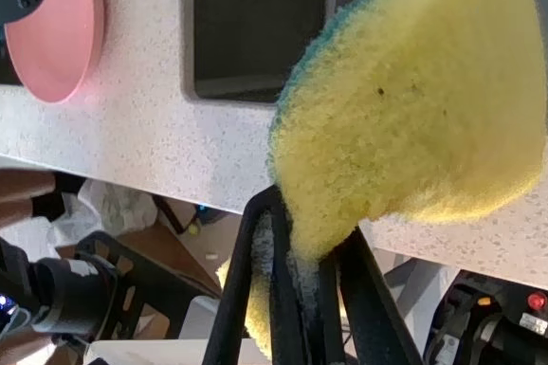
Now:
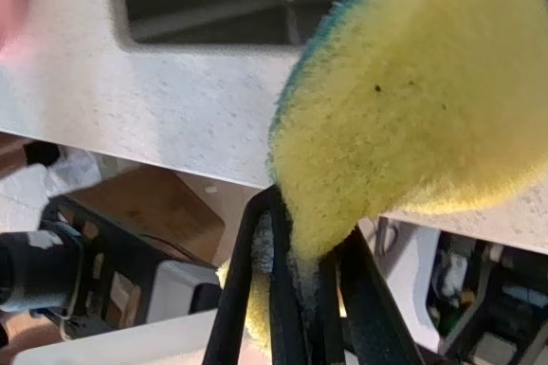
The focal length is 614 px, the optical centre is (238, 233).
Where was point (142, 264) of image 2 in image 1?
[174, 298]
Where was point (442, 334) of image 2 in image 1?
out of view
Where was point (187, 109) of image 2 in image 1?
[242, 156]
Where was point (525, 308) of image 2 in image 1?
out of view
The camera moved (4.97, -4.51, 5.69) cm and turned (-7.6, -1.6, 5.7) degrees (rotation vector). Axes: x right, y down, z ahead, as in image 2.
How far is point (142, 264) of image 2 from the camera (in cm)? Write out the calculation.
In image 1: (174, 298)
Lens distortion: small
Corrected for the turn = (174, 298) rotated by (7.6, 1.6, -5.7) degrees = (194, 222)
Parallax in x = 194 - 142 = 52 px
Pixels from centre = 194 - 238 = -44 px
Depth = (focal length * move right - pixels from centre * move ahead) / parallax = (614 * 4.97 - (-44) * 5.69) / 52 = (3051.58 - (-250.36)) / 52 = 3301.94 / 52 = 63.5 cm
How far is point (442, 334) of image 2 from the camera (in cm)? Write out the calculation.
In image 1: out of view, so can't triangulate
Depth by eye ≈ 117.3 cm
